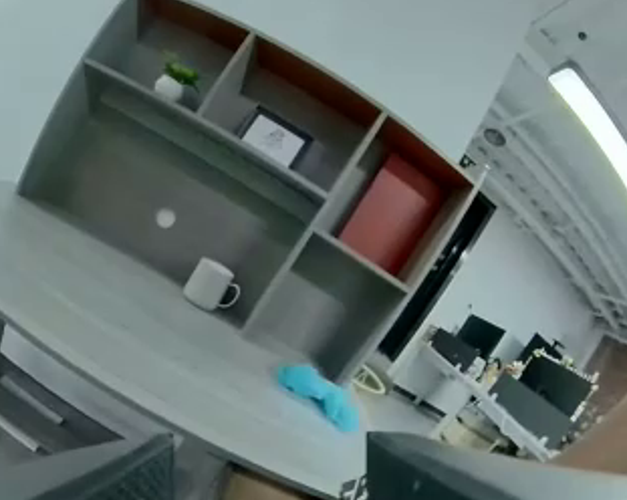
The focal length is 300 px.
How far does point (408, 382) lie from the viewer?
3777 millimetres

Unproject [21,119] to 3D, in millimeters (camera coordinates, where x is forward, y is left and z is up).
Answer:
(621, 820, 407)

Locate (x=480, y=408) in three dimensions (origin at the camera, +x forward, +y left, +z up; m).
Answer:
(2.437, -1.583, -1.413)

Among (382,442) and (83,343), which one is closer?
(382,442)

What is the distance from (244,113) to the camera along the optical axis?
2.316 ft

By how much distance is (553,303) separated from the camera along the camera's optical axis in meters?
3.857

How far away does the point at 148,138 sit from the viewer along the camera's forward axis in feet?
2.215

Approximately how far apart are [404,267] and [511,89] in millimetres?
2408

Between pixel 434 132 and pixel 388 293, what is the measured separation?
44.8 centimetres

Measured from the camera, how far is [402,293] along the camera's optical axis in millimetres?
677

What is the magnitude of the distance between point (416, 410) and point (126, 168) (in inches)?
160.95

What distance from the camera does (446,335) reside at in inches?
130.83

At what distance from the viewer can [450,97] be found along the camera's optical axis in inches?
30.73

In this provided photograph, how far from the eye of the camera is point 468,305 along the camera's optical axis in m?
3.767

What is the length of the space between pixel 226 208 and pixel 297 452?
1.832 ft

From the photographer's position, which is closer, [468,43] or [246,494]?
[246,494]

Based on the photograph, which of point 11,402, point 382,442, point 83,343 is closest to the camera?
point 382,442

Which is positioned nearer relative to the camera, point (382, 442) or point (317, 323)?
point (382, 442)

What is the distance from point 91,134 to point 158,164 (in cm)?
20.9

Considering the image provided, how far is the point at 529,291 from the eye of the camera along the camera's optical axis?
3.820 metres

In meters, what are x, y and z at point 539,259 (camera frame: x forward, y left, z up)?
(3.812, -3.148, -0.059)

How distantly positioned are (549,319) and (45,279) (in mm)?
5300

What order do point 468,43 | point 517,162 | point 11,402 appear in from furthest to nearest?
point 517,162
point 468,43
point 11,402
